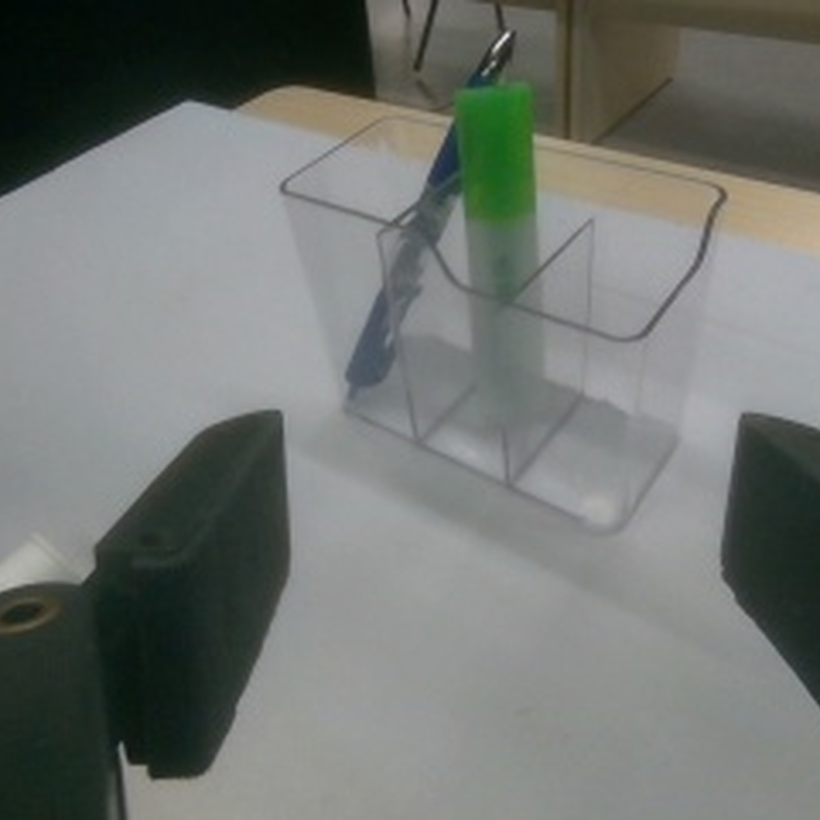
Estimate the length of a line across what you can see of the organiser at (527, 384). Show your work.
Actual size: about 13.0 cm
Edges: (310, 279), (691, 361)
Apparent size = sqrt((691 - 310)^2 + (361 - 279)^2) = 390 px
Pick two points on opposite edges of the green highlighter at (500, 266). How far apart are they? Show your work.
Actual size: about 10.5 cm
Edges: (492, 87), (508, 425)
Apparent size = sqrt((508 - 492)^2 + (425 - 87)^2) = 338 px
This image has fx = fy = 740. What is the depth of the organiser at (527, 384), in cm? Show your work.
Depth = focal length * actual size / apparent size = 740 * 13.0 / 390 = 24.7 cm
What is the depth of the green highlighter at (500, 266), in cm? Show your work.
Depth = focal length * actual size / apparent size = 740 * 10.5 / 338 = 23.0 cm
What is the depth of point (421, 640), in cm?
23.2
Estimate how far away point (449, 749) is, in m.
0.208
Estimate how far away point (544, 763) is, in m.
0.202
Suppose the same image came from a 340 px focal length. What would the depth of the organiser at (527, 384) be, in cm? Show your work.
Depth = focal length * actual size / apparent size = 340 * 13.0 / 390 = 11.3 cm
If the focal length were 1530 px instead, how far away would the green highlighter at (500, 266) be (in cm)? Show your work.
Depth = focal length * actual size / apparent size = 1530 * 10.5 / 338 = 47.5 cm
